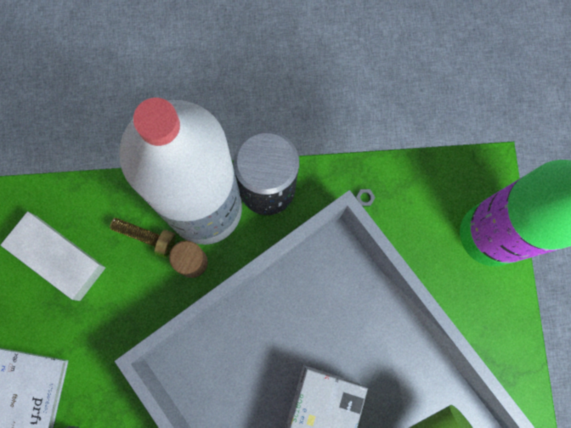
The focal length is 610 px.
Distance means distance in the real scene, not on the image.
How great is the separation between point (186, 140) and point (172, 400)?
1.159 ft

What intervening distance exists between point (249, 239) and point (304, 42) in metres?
1.06

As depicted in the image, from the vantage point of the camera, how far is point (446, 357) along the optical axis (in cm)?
69.6

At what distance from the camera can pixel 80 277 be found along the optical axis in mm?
679

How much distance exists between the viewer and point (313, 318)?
0.70 m

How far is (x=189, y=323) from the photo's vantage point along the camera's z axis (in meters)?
0.66

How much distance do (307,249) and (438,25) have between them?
1167mm

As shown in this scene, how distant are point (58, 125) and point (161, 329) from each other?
3.718 feet

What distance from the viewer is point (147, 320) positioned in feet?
2.29

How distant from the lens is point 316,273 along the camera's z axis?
2.330 feet

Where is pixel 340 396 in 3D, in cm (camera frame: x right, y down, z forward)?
(5.4, 18.1, 61.2)

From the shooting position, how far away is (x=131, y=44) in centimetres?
164.1

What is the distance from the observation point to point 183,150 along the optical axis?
0.45m

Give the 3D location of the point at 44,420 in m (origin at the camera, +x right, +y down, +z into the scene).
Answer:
(-0.261, 0.225, 0.660)

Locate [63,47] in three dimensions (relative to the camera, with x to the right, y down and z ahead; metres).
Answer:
(-0.597, -0.448, 1.636)

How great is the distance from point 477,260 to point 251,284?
0.26 m

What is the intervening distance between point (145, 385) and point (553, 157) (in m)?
1.33

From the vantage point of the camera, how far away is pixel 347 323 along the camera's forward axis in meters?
0.70
